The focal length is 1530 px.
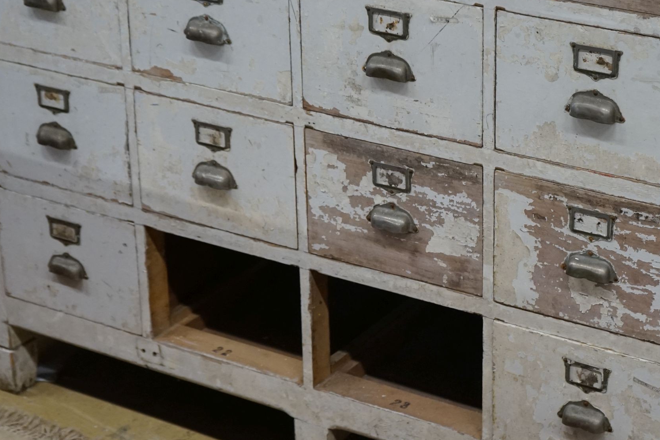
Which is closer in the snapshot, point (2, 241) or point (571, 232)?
point (571, 232)

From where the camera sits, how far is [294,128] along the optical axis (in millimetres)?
2501

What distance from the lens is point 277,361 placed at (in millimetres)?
2760

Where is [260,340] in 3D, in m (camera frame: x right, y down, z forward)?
(-0.13, 0.23, 2.90)

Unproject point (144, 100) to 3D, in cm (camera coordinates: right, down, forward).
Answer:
(-32, -21, 266)

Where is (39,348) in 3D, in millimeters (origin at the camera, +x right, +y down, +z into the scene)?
(-611, 271, 3272)

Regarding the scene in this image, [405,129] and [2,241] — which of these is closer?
[405,129]

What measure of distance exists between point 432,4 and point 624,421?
704mm

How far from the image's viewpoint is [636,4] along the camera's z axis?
208 cm

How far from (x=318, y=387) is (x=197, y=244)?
486 mm

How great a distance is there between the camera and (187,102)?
261 cm

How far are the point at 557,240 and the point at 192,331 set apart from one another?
851 millimetres

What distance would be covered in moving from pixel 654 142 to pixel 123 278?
111cm

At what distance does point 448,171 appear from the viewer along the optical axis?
2365 millimetres

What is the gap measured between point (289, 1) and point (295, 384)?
0.69 m

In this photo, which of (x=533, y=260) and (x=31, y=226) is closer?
(x=533, y=260)

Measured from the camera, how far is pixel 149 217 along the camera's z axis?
2.75 metres

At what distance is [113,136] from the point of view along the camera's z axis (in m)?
2.73

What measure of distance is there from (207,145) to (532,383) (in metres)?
0.69

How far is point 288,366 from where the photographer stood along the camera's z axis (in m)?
2.74

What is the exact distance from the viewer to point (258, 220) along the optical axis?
262 centimetres
